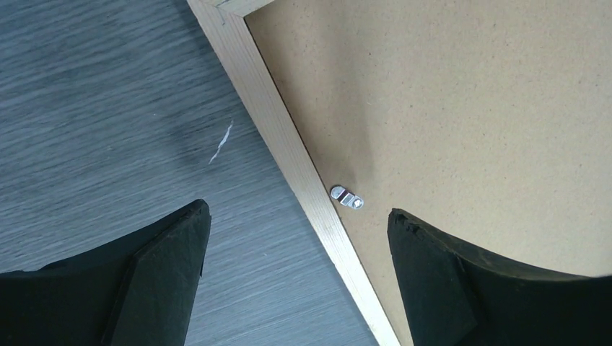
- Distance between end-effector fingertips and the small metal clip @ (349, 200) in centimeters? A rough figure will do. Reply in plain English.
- Roughly 4 centimeters.
